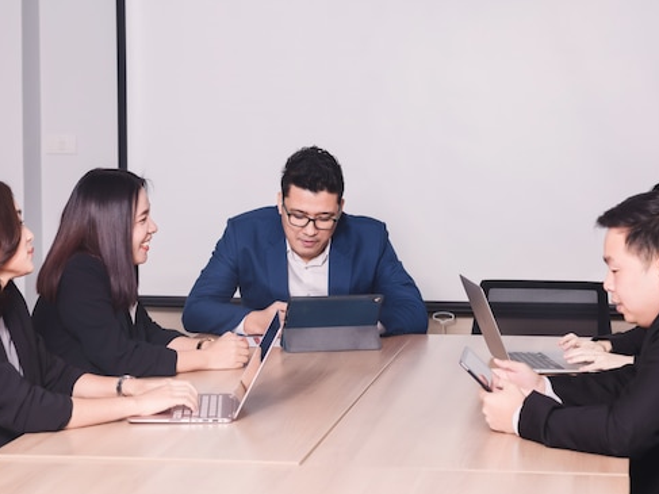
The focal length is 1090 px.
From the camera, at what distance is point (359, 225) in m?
4.05

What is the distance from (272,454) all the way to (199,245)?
2.95 metres

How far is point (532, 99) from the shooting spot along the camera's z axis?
188 inches

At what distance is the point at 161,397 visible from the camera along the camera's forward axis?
8.16 feet

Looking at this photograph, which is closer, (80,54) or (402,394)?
(402,394)

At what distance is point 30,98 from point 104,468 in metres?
3.42

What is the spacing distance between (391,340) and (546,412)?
1403mm

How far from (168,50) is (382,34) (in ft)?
3.33

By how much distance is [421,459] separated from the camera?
2.20 metres

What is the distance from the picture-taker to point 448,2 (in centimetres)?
481

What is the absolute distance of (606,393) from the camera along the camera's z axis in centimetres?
274

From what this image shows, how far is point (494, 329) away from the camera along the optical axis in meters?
2.91

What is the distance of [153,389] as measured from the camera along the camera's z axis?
2.54 metres

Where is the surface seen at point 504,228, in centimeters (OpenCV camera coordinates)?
(77, -8, 482)

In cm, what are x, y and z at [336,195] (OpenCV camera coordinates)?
(2, -18, 371)

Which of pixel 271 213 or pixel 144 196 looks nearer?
pixel 144 196

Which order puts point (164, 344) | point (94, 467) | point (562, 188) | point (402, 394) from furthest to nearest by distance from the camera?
point (562, 188)
point (164, 344)
point (402, 394)
point (94, 467)

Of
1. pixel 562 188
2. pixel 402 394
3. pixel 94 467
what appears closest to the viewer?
pixel 94 467

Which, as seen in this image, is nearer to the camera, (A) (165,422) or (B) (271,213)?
(A) (165,422)

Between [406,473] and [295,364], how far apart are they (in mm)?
1154

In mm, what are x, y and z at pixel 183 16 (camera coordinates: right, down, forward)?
(-681, -1072, 5069)

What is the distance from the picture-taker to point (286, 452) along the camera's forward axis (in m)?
2.23

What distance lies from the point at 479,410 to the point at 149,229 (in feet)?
3.71
